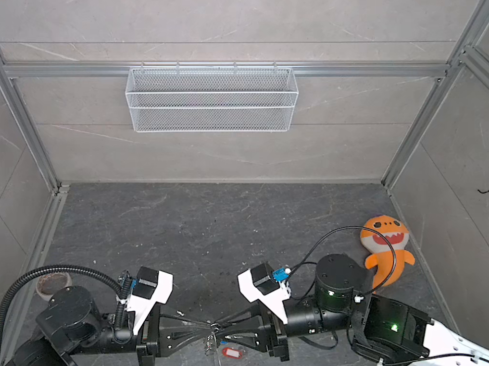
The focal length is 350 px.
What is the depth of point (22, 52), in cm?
90.7
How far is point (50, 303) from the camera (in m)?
0.445
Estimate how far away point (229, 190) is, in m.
1.211
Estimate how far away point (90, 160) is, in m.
1.195
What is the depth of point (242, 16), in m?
0.840
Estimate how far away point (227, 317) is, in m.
0.532
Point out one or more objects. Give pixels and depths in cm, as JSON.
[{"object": "red key tag", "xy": [229, 352], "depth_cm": 85.8}, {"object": "masking tape roll", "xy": [49, 284], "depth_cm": 98.2}, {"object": "orange shark plush toy", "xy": [385, 237], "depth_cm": 98.2}, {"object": "white wire mesh basket", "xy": [156, 104], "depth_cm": 95.2}]
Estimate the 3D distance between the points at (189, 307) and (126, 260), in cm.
23.9
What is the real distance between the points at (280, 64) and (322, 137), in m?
0.302
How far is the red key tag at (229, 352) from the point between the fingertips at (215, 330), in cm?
36.5
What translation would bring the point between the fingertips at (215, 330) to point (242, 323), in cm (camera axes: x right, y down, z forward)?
3.8, -1.9, -2.7
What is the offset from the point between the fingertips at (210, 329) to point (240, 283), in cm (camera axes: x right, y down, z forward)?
4.0, -7.8, -4.9
